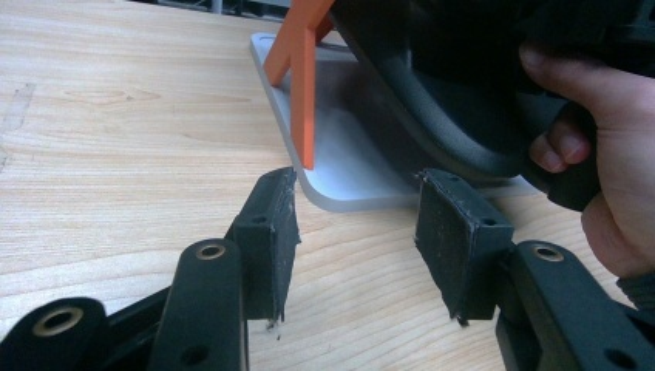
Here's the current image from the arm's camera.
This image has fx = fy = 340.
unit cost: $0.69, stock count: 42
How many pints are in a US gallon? 8 pints
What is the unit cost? The unit cost is $0.69.
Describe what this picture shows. A black two-jawed gripper points across a light wooden surface towards a grey plate with an orange support, while a hand holds a large black object above it.
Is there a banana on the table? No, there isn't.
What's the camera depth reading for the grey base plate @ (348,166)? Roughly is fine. 25 cm.
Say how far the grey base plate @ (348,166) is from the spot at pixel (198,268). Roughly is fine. 19 cm.
